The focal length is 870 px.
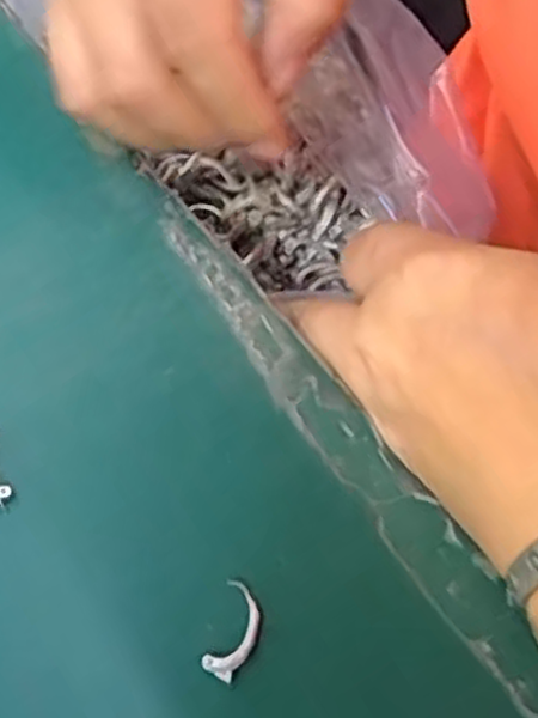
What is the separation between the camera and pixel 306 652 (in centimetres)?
21.0

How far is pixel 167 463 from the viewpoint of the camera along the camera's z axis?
0.737ft

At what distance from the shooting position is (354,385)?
236mm

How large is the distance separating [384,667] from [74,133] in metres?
0.17

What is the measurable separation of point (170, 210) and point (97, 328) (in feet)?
0.14

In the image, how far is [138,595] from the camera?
0.693ft

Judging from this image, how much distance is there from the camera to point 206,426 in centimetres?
23.0

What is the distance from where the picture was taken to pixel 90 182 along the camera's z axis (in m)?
0.26

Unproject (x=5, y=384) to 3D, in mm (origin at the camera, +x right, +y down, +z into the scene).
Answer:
(-71, 7, 229)

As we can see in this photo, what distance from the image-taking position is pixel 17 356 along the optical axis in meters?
0.23

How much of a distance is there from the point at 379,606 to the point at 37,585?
8.5 centimetres

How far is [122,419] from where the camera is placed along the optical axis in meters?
0.23

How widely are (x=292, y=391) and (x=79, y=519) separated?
6.6 centimetres

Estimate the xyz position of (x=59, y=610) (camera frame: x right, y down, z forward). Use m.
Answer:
(-0.052, 0.062, 0.209)

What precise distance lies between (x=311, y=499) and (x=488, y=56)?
123 millimetres

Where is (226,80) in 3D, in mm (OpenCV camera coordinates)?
(-11, -71, 223)

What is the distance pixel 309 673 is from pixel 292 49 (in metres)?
0.16

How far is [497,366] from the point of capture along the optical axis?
0.650ft
